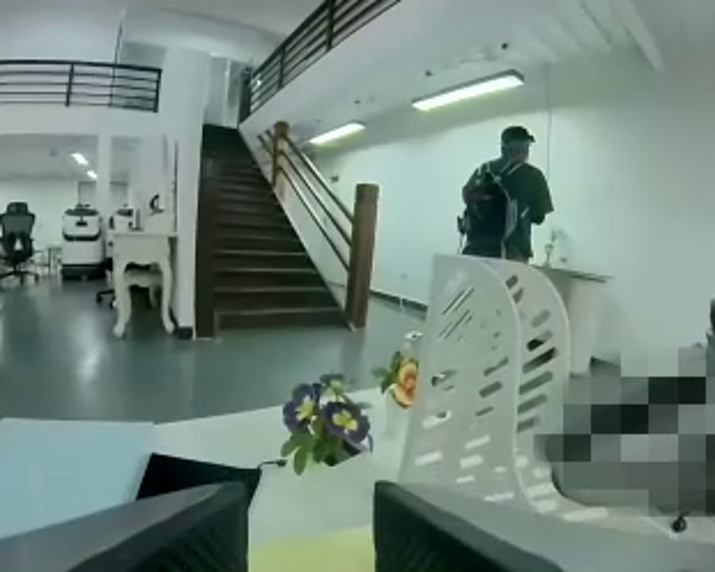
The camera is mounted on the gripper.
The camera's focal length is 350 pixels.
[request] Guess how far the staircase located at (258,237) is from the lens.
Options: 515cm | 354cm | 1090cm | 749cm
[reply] 354cm
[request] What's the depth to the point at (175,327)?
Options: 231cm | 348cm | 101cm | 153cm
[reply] 231cm
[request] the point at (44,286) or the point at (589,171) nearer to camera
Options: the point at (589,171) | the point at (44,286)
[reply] the point at (589,171)
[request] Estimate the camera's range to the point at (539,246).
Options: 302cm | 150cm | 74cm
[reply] 302cm
